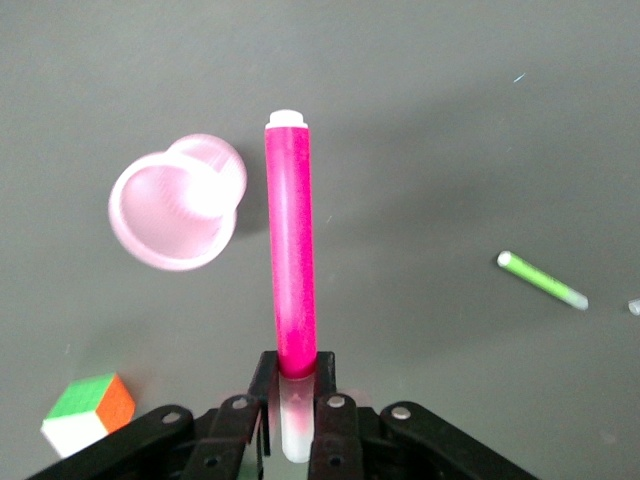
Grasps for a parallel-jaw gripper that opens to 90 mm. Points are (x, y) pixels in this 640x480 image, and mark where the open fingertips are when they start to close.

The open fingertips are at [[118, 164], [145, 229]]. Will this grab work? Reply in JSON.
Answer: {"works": false, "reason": "finger_hits_object"}

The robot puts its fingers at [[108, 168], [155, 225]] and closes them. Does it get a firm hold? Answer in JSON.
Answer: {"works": false, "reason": "finger_hits_object"}

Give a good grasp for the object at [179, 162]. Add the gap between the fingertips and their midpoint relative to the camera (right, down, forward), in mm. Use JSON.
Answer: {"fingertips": [[203, 194], [261, 190]], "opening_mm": 47, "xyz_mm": [-74, -42, 317]}

